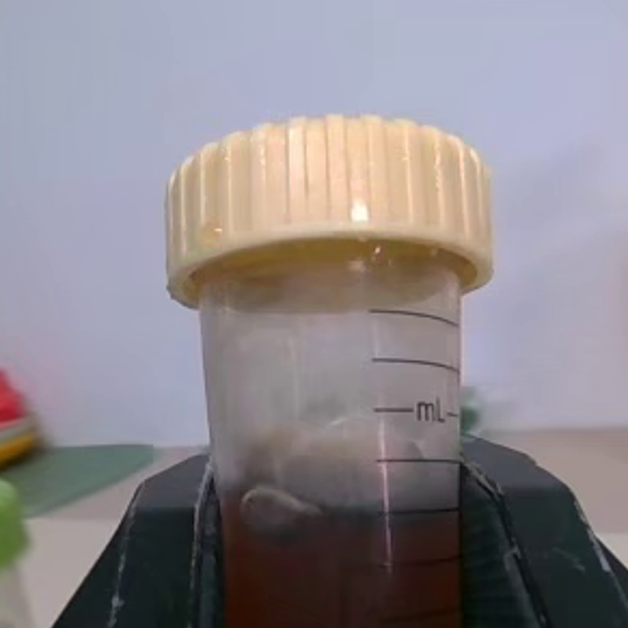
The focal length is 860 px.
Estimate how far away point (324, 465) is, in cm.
8.0
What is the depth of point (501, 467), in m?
0.086
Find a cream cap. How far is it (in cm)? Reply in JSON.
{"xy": [365, 178], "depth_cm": 7.6}
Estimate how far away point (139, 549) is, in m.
0.076
